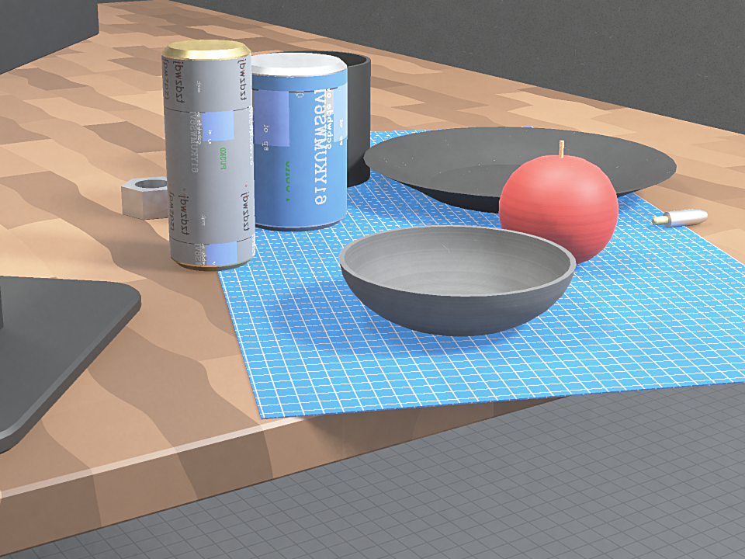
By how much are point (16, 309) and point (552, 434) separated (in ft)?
6.034

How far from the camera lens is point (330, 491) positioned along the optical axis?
2.231 metres

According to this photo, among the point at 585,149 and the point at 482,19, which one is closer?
the point at 585,149

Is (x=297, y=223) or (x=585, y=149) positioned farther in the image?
(x=585, y=149)

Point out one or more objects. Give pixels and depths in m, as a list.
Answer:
- plug (680, 218): 0.901 m
- can (299, 140): 0.866 m

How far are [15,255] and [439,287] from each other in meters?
0.276

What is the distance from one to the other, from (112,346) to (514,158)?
18.65 inches

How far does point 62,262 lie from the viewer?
0.825 m

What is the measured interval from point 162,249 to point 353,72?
0.221 meters

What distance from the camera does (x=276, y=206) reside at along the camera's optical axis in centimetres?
88.1

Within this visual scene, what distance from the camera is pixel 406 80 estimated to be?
1458 millimetres

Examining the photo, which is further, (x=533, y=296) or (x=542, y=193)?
(x=542, y=193)

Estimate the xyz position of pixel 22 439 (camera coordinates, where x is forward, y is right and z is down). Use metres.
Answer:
(0.577, -0.153, 0.070)

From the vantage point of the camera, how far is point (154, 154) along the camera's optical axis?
1.106m

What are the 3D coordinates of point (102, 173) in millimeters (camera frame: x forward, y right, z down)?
(1043, -213, -84)

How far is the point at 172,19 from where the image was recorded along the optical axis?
1.930 metres

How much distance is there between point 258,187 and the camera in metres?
0.883

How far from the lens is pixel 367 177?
1024 millimetres
